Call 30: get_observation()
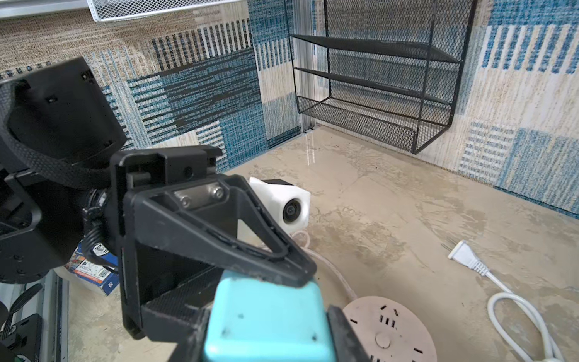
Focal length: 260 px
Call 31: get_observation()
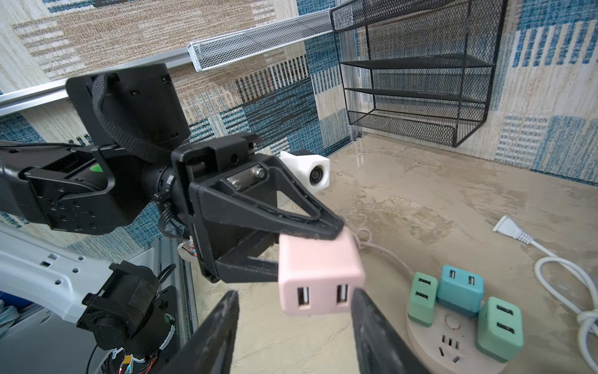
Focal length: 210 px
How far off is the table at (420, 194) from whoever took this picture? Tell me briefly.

Maybe 47.6 centimetres.

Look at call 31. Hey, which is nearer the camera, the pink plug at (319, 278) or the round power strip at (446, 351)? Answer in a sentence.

The pink plug is closer to the camera.

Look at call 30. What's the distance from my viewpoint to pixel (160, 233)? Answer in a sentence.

I'd say 11.4 centimetres.

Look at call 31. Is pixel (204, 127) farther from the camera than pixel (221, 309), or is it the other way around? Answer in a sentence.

That would be pixel (204, 127).

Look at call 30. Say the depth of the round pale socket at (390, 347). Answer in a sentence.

It's 28.5 centimetres away.

